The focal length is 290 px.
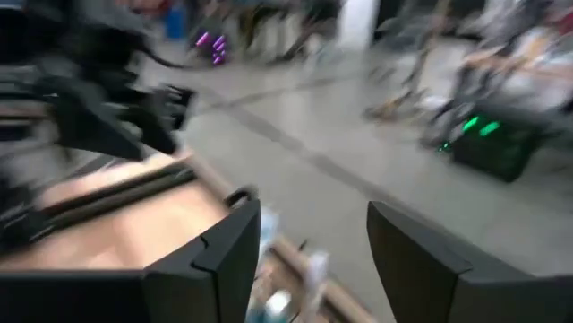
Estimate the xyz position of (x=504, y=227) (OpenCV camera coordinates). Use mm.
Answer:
(1480, 441, 1956)

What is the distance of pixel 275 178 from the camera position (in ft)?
7.413

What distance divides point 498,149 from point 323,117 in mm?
1668

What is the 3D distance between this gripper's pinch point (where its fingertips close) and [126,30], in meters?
0.250

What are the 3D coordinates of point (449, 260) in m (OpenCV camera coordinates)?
(0.036, 0.021, 0.063)

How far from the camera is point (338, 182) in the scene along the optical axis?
89.61 inches

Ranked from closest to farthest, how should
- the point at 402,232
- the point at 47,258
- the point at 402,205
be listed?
the point at 402,232 < the point at 47,258 < the point at 402,205

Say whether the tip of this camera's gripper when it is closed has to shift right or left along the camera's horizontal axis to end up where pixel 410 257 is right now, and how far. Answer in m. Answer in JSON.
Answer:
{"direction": "right", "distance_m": 0.021}

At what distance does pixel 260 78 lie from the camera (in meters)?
4.307

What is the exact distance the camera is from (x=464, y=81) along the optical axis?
2.654 m

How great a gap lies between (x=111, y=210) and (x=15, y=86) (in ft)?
1.551

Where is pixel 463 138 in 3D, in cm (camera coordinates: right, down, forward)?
(157.9, -21.1, 258.0)

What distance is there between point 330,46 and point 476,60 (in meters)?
3.437

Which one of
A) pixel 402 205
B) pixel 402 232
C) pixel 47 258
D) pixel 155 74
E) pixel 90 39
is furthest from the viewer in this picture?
pixel 155 74

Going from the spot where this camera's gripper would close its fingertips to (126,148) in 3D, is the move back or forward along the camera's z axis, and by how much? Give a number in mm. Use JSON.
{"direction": "forward", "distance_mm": 119}

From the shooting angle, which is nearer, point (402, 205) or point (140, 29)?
point (140, 29)

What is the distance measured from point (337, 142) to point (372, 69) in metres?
2.897

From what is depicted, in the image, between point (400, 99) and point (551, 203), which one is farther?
point (400, 99)

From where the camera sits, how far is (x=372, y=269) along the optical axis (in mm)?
1604

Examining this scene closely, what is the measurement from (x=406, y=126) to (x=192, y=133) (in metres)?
2.322

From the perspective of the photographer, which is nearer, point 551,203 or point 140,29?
point 140,29

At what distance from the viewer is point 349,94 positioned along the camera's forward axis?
3988 mm

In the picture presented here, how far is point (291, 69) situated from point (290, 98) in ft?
4.410

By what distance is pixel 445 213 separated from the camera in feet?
6.686

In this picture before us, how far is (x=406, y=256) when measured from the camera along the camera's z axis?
3.02 inches

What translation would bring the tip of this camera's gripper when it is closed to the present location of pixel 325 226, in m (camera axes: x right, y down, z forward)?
(0.239, 0.392, 1.755)

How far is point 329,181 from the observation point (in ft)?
7.477
